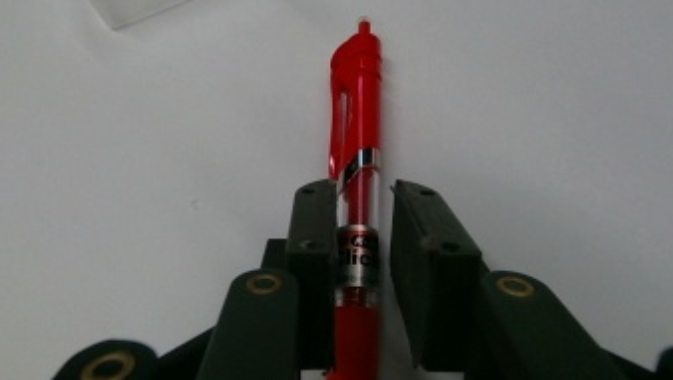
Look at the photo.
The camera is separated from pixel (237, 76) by 0.148 m.
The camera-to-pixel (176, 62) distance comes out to 0.153 m.
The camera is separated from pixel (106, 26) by 0.164 m.
